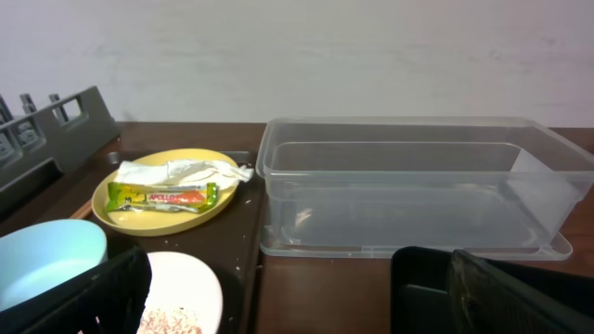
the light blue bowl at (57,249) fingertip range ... 31.3 cm.
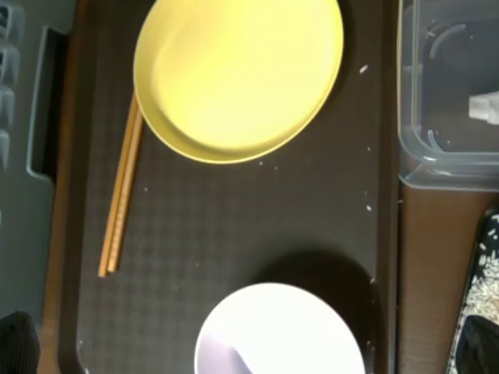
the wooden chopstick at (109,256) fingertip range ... 32.4 cm.
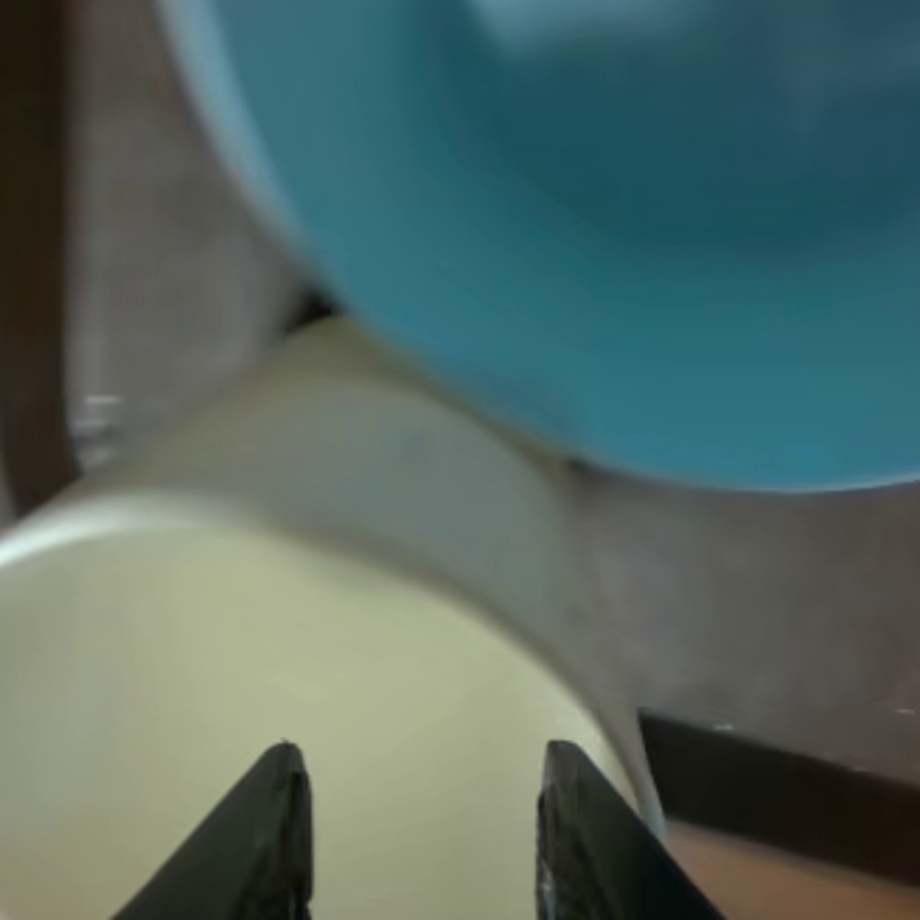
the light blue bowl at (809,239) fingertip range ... 9.4 cm.
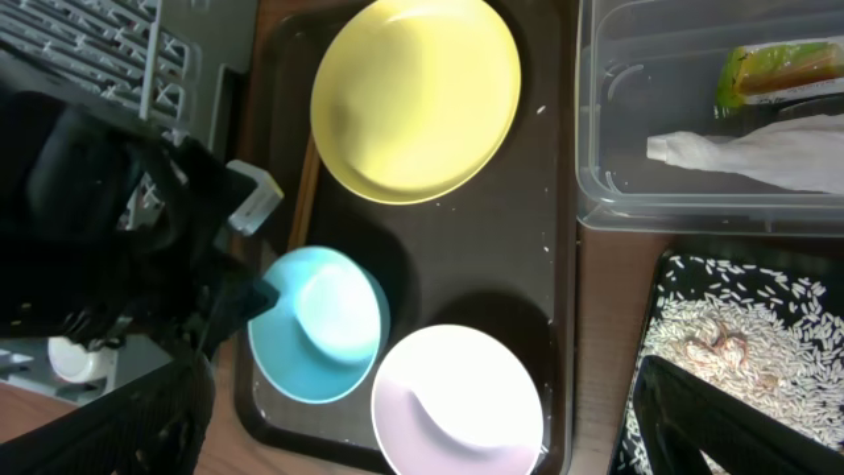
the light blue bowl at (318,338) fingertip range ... 30.1 cm.
